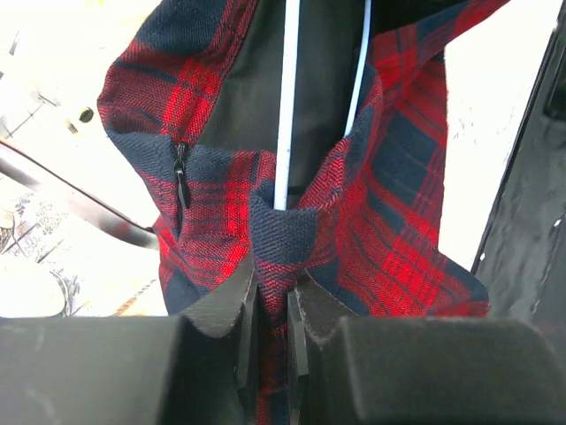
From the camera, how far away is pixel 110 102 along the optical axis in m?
0.130

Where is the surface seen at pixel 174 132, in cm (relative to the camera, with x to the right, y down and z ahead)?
(-4.2, -3.5, 14.4)

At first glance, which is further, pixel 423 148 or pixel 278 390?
pixel 423 148

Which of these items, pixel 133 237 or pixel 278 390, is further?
pixel 133 237

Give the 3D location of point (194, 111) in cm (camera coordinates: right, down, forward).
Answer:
(-3.5, -4.5, 14.9)

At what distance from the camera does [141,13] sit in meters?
0.449

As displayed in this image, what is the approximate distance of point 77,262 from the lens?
45.0cm

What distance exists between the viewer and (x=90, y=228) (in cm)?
45.5

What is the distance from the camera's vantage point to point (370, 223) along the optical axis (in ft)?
0.700

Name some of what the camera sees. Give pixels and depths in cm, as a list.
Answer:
- plaid cloth [279,235]: 9.8 cm

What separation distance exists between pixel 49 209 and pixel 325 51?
1.500 feet

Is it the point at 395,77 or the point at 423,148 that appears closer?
the point at 395,77

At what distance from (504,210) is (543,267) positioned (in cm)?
6.8

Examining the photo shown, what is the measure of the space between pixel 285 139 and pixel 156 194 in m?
0.055

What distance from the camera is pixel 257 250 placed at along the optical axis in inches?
3.97

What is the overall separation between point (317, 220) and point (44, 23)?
0.648 metres

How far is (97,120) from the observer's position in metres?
0.484

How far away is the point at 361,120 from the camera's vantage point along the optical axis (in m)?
0.150
